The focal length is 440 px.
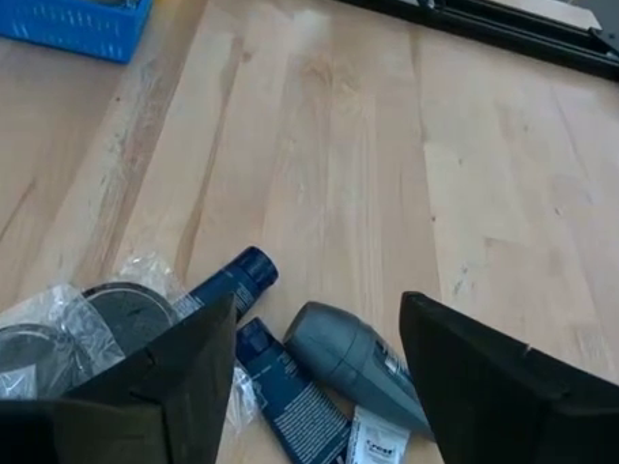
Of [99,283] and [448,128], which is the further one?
[448,128]

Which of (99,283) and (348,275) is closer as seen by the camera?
(99,283)

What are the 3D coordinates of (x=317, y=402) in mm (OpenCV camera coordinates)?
(4, 97, 251)

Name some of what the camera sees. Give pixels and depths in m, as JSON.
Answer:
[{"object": "grey bottle", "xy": [348, 357], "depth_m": 0.246}]

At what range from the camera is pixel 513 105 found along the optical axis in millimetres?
511

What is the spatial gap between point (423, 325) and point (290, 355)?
0.173 m

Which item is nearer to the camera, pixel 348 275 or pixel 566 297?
pixel 348 275

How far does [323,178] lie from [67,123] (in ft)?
0.672

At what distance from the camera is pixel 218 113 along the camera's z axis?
0.373 m

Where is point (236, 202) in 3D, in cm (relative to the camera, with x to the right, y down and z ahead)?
(-5.6, -2.2, 33.0)

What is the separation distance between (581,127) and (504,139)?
4.92 inches

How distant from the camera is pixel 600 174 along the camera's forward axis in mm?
484

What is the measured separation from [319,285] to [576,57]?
19.75 inches

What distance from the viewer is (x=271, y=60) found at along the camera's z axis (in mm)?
434

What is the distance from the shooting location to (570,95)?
22.02 inches

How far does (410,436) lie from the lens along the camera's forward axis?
272 mm

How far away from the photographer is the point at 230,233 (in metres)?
0.313

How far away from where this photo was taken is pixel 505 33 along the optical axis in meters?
0.563
